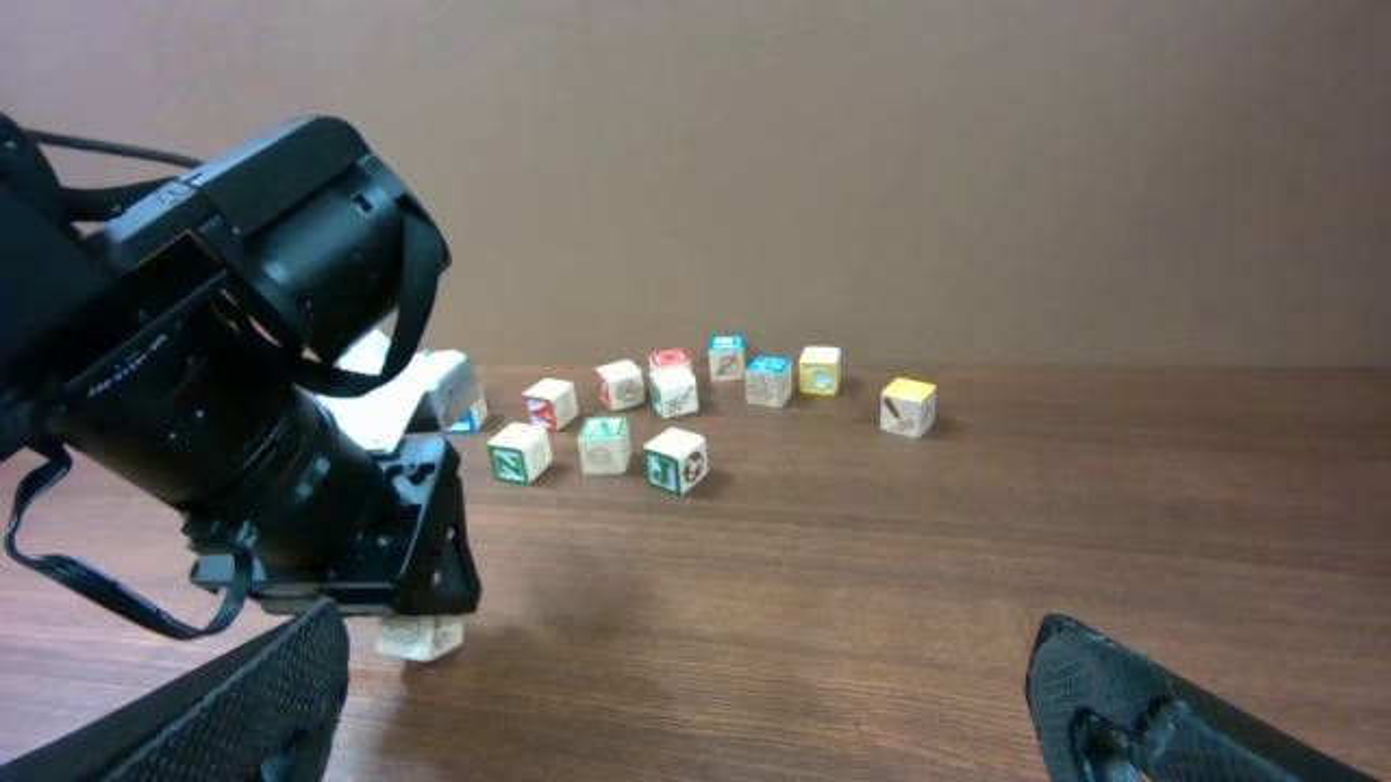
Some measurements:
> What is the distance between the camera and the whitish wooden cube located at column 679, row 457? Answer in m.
0.453 metres
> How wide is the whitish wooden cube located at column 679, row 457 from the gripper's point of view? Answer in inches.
1.6 inches
